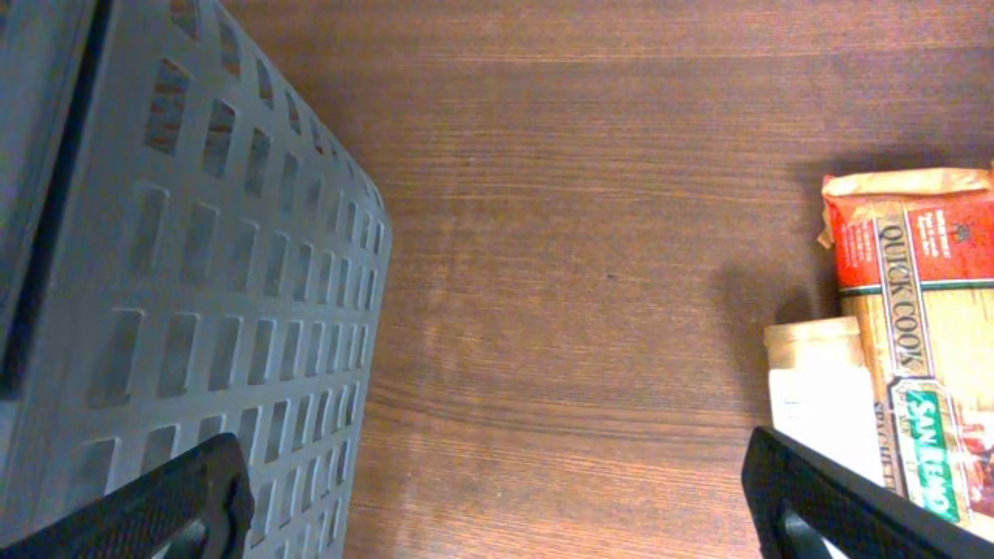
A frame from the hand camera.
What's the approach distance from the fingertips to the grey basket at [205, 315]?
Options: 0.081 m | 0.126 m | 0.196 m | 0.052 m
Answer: 0.081 m
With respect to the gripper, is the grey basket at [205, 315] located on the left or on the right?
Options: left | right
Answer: left
